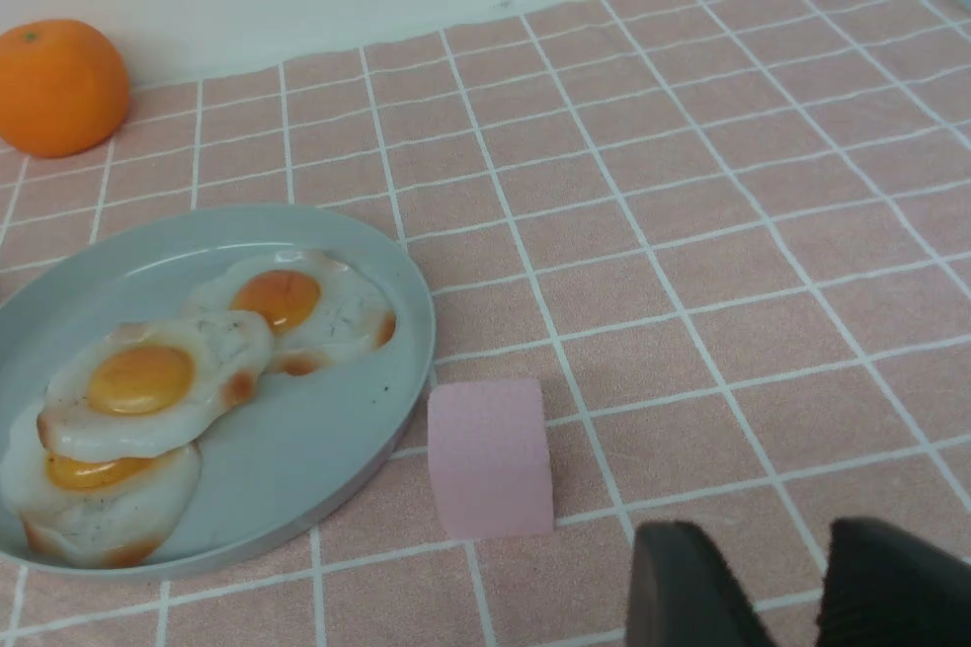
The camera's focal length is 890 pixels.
- Need the pink block's length. Round it.
- 5cm
- Give me the width of the pink block, please. Round it.
- 3cm
- Which one's nearer, the pink block or the grey-blue plate at (299, 445)?
- the pink block
